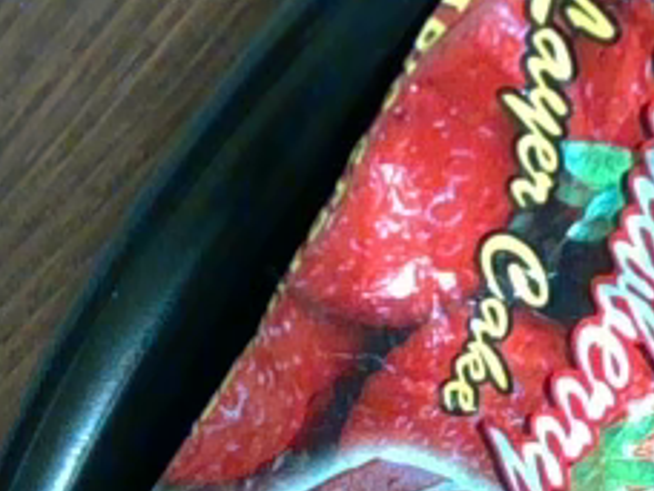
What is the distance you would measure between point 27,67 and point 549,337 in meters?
0.08

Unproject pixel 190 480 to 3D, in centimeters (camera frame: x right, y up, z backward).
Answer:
(-1.2, -2.2, -8.8)

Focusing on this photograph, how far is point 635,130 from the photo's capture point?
0.07 meters

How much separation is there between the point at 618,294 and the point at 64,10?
7.6cm

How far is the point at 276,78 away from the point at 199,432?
3.2cm

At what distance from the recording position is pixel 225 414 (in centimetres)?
8.5

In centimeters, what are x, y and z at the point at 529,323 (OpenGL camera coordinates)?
(1.7, -0.6, -7.7)

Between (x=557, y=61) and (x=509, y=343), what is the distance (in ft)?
0.08

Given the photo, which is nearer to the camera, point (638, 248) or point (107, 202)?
point (638, 248)

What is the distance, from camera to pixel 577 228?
0.07 metres

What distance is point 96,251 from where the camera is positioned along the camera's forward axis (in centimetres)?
12.0

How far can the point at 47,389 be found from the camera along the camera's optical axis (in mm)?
95

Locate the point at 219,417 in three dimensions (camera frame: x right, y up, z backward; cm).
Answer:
(-0.9, -1.5, -8.6)

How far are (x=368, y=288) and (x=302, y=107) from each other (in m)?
0.02

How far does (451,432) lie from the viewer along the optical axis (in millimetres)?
81

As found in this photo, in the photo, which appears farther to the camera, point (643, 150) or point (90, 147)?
point (90, 147)

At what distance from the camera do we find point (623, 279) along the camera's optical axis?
74mm

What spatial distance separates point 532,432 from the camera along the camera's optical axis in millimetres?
79

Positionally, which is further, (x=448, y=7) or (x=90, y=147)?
(x=90, y=147)

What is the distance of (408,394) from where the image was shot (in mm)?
81
